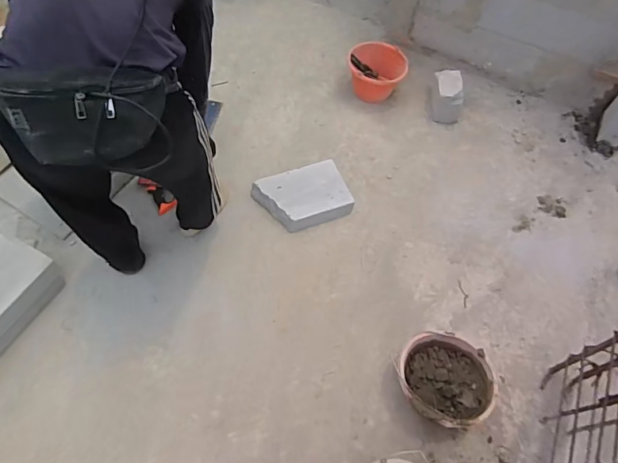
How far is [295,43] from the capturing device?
2.12m

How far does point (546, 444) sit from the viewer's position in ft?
4.34

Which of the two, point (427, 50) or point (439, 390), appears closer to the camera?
point (439, 390)

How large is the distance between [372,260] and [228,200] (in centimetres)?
55.4

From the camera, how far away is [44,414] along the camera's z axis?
1.36m

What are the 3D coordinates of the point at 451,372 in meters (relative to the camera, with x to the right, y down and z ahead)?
(0.392, 0.381, 1.301)

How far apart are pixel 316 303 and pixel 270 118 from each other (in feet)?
2.69

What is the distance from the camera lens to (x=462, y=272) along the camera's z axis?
1588 millimetres

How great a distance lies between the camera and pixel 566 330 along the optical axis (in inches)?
59.71

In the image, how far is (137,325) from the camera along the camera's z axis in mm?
1446

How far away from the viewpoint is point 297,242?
63.54 inches

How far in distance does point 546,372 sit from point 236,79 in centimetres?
162.2

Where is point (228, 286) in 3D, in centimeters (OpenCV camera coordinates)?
(-26.3, 17.3, 150.6)

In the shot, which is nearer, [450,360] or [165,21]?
[165,21]

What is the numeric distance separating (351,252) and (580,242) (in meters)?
0.82

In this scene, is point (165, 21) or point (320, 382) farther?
point (320, 382)

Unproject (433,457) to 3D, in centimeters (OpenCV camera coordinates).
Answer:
(34.1, 61.3, 131.7)

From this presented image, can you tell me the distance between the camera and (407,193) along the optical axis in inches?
68.58

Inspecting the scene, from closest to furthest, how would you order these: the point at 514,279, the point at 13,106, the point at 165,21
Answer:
1. the point at 13,106
2. the point at 165,21
3. the point at 514,279

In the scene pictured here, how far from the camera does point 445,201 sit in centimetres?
173.9

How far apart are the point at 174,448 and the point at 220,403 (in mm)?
164

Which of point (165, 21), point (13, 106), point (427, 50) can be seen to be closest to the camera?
point (13, 106)

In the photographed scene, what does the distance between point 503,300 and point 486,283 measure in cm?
7.2
